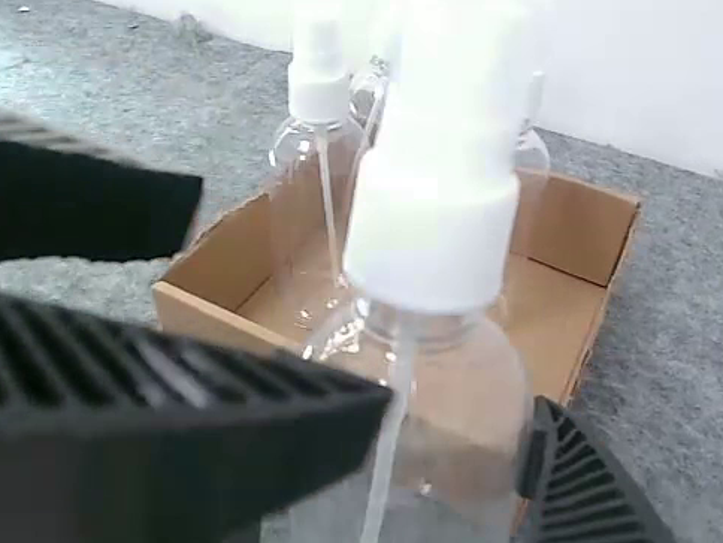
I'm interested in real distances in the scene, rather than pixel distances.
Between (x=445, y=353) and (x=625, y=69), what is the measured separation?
0.391 metres

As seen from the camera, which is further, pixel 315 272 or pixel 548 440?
pixel 315 272

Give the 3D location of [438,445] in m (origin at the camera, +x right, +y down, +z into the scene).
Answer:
(0.012, 0.028, 0.107)

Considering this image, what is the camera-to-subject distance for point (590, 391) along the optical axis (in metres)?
0.278

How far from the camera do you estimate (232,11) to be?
0.550 meters

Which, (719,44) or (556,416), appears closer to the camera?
(556,416)

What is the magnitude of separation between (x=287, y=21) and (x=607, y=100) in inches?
9.86

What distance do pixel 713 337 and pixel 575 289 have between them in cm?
6.6

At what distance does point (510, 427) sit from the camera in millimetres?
111

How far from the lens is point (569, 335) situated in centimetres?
31.1

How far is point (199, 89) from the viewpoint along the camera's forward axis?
1.587 feet

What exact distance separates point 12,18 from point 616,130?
0.481 metres

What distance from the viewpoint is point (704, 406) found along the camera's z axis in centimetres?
27.0

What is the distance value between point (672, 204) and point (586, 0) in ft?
0.462

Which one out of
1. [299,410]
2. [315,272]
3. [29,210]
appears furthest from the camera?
[315,272]

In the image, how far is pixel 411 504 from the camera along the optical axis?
0.366ft

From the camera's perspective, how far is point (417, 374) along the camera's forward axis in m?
0.104

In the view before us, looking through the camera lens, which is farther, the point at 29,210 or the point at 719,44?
the point at 719,44

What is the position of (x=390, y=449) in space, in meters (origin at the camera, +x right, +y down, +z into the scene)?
(0.005, 0.028, 0.107)

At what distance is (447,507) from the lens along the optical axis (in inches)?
4.43

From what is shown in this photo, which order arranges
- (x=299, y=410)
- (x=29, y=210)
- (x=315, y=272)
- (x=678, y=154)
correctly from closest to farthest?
(x=299, y=410) → (x=29, y=210) → (x=315, y=272) → (x=678, y=154)

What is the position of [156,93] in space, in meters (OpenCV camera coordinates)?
(-0.143, -0.124, 0.477)

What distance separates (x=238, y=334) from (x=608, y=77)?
0.317m
